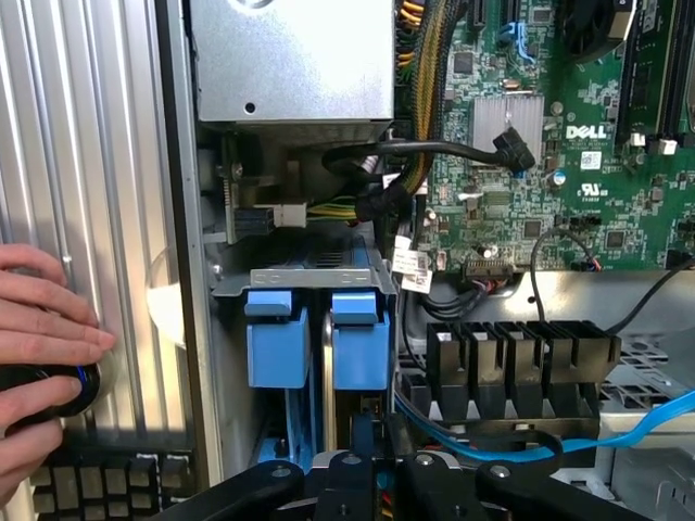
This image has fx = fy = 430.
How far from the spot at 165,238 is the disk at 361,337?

214 mm.

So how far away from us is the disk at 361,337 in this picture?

158 mm.

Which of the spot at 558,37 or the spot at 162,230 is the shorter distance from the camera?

The spot at 558,37.

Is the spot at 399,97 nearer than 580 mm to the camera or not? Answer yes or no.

Yes.

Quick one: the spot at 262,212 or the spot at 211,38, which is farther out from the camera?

The spot at 262,212.

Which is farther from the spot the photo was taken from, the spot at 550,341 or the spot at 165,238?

The spot at 165,238.

